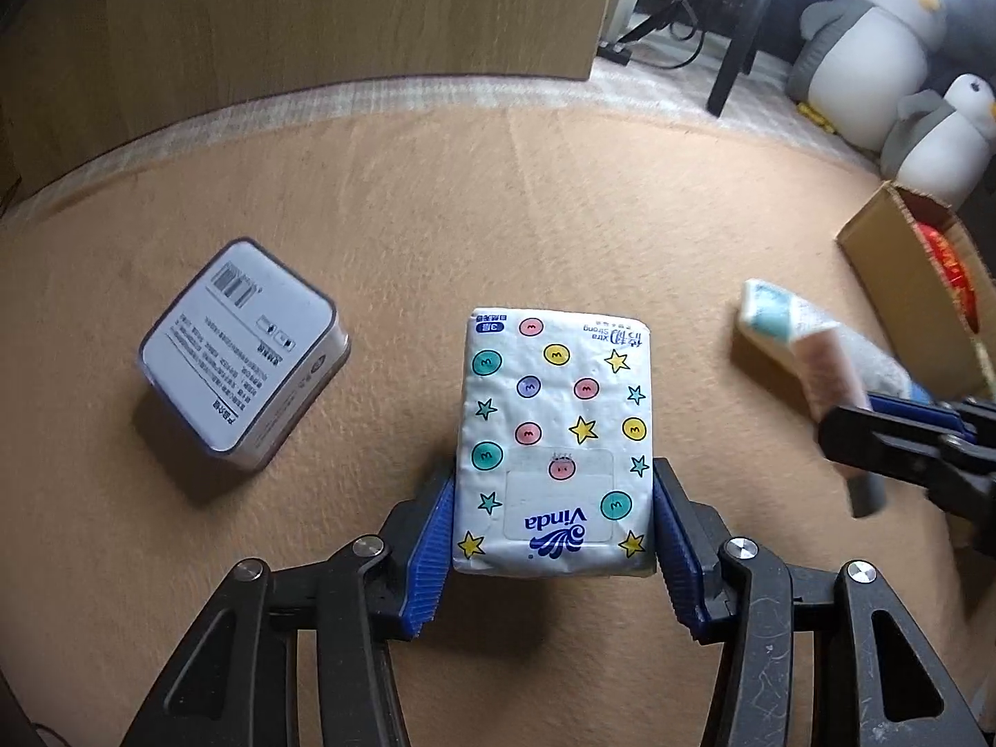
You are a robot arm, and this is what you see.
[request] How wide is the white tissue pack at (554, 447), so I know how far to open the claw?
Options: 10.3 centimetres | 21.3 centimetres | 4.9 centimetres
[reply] 4.9 centimetres
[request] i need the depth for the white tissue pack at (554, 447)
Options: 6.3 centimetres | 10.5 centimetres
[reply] 10.5 centimetres
